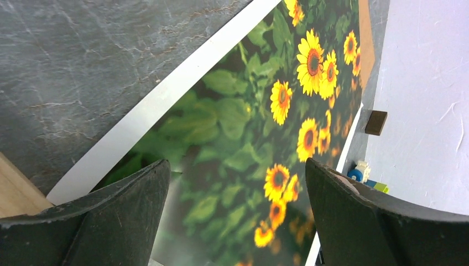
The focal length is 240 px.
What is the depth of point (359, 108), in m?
0.447
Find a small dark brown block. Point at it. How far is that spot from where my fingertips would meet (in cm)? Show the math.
Where the fingertips would meet: at (235, 163), depth ~ 14.9 cm
Small dark brown block: at (376, 120), depth ~ 52.7 cm
Ahead = object depth - fingertip depth = 52.7 - 14.9 = 37.8 cm
Right of the fingertips ~ 30.9 cm
Down from the fingertips ~ -4.8 cm
Distance = sqrt(ahead**2 + right**2 + down**2) = sqrt(37.8**2 + 30.9**2 + (-4.8)**2) = 49.1 cm
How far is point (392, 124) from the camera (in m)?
0.560
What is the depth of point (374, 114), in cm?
53.3
